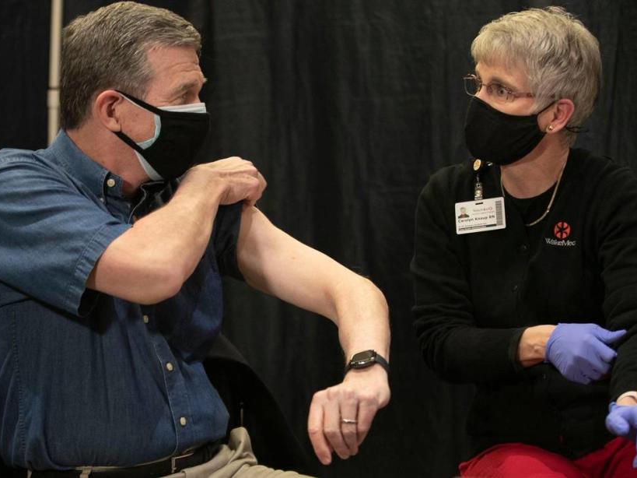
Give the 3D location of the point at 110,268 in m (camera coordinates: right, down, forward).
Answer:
(-0.40, 0.06, 1.82)

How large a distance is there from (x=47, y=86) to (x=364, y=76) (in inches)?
41.0

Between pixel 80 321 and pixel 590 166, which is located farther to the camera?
pixel 590 166

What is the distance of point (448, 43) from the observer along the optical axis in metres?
3.18

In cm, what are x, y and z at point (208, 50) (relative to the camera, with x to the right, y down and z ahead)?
(-37, -63, 316)

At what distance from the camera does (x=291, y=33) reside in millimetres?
3177

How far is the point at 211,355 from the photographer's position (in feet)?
7.45

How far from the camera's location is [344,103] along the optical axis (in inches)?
126

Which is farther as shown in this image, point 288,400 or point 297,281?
point 288,400

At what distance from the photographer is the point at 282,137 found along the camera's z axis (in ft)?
10.5

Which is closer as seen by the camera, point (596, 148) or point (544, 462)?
point (544, 462)

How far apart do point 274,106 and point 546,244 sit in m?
1.15

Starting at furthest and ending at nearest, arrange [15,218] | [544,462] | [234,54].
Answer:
[234,54] → [544,462] → [15,218]

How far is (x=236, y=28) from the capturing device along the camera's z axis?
315cm

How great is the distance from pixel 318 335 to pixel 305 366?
115mm

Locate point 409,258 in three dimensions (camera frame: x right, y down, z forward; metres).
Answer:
(0.31, 0.06, 3.22)

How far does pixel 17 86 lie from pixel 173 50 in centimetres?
110

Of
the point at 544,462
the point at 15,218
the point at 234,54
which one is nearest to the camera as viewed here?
the point at 15,218

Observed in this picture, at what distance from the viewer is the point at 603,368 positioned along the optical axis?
2.18 metres

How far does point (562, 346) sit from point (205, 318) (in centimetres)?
82

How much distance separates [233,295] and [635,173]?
1.41 m

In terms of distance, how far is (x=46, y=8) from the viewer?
3010 millimetres

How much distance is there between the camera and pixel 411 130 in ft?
10.5
